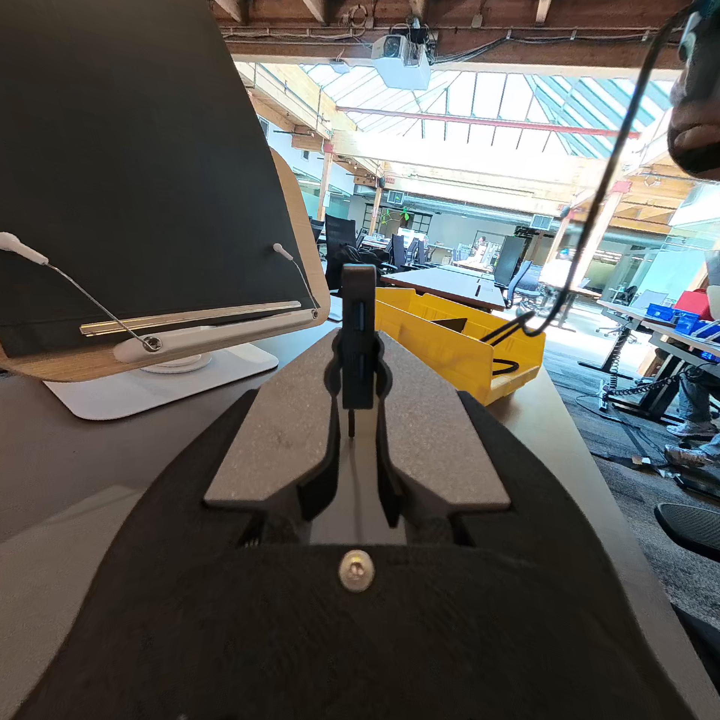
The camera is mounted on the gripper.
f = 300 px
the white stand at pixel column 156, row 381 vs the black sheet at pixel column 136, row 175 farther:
The white stand
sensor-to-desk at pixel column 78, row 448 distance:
23.5 cm
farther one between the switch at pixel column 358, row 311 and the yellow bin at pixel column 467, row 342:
The yellow bin
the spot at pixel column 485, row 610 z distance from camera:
4.5 cm
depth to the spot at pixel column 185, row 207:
27.4 cm
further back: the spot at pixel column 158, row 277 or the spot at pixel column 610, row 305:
The spot at pixel column 610, row 305
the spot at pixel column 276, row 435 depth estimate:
7.9 cm
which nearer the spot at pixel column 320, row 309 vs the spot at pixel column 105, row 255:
The spot at pixel column 105, row 255
